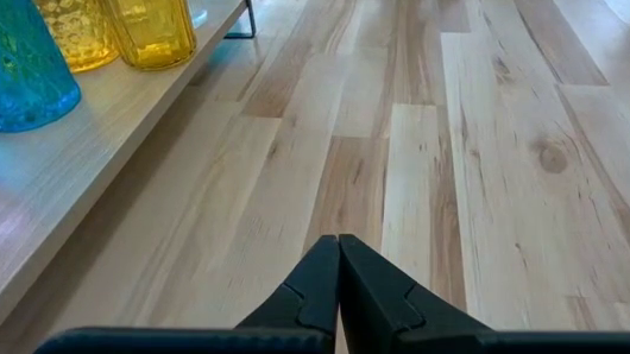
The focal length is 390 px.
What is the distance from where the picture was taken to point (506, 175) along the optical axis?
0.26m

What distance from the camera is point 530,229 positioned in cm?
22.4

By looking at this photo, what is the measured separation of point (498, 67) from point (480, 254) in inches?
8.69

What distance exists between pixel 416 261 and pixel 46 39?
27.1 centimetres

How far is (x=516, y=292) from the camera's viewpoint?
19.5 centimetres

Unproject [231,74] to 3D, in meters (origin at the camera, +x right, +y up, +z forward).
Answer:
(-0.083, 0.102, 0.382)

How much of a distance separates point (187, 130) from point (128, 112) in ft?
0.20

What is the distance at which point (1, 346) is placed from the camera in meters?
0.19

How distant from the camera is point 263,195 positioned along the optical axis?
256mm

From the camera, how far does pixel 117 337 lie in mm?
34

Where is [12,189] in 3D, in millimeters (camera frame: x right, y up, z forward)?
(-169, -7, 209)

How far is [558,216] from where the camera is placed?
0.753ft

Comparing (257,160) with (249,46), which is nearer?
(257,160)

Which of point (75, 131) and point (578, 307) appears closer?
point (578, 307)

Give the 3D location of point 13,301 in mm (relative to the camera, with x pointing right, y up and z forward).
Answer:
(-137, -56, 168)

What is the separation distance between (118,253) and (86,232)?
3.2 centimetres

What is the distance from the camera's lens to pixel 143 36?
288 mm

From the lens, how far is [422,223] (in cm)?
23.2

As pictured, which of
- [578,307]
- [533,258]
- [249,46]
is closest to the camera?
[578,307]

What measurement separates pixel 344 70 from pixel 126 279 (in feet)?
0.86

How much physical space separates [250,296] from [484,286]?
0.12 metres

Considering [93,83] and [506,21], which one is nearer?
[93,83]

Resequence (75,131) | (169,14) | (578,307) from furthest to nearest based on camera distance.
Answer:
(169,14)
(75,131)
(578,307)
